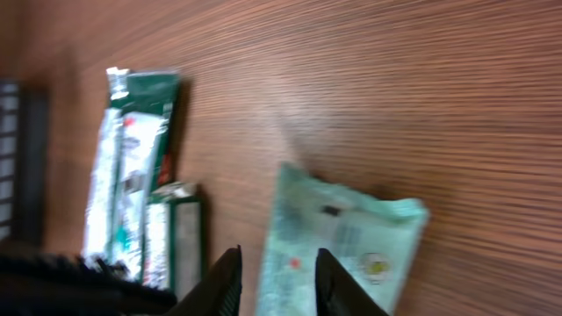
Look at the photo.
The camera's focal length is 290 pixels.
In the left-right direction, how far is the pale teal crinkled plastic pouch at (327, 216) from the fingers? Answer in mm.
23 mm right

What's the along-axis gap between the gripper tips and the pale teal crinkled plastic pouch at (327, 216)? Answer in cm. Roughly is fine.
4 cm

